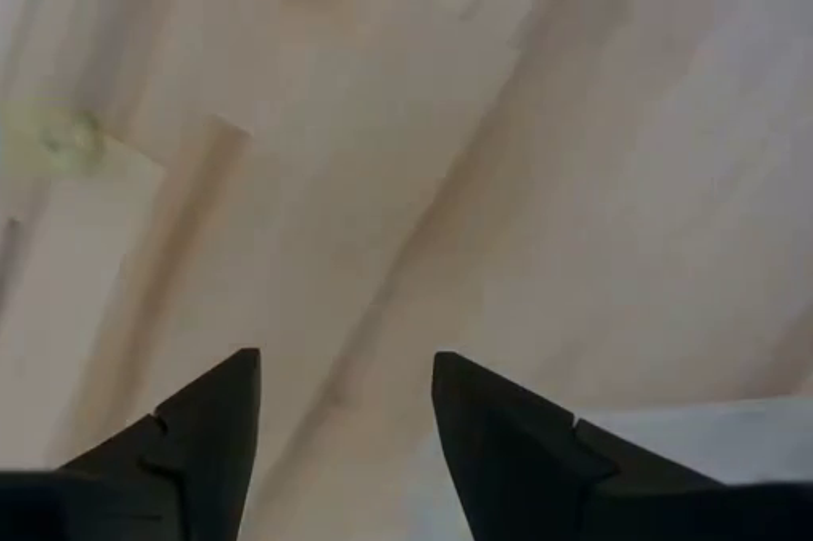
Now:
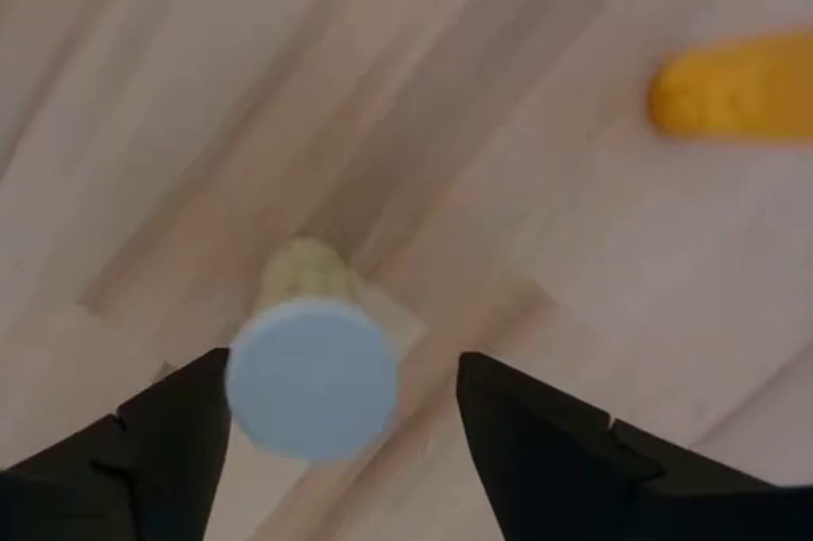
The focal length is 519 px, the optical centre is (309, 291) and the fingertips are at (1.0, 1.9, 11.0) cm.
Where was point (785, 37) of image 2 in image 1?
out of view
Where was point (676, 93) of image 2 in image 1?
out of view
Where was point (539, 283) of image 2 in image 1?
[224, 117]
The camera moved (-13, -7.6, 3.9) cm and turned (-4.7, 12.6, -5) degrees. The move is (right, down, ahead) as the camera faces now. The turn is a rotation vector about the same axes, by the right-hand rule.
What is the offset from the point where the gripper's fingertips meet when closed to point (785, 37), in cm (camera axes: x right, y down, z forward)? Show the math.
Same point in image 1: out of view, so can't triangulate
Depth ~ 9.8 cm
Right of the camera = (x - centre x) * depth / focal length = (785 - 309) * 9.8 / 519 = 9.0 cm
Down from the camera = (y - centre y) * depth / focal length = (37 - 291) * 9.8 / 519 = -4.8 cm
Offset = (right, down, depth) - fingertips = (9.0, -4.8, 9.8) - (1.0, 1.9, 11.0) = (8.0, -6.7, -1.2) cm
Would closing now pinch that exact spot? no
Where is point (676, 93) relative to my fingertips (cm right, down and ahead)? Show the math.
Same point in image 1: out of view, so can't triangulate
Depth ~ 11.8 cm
Right of the camera ~ 8.5 cm
Down from the camera ~ -4.6 cm
Offset = (right, down, depth) - fingertips = (8.5, -4.6, 11.8) - (1.0, 1.9, 11.0) = (7.5, -6.5, 0.8) cm
Would closing now pinch that exact spot? no
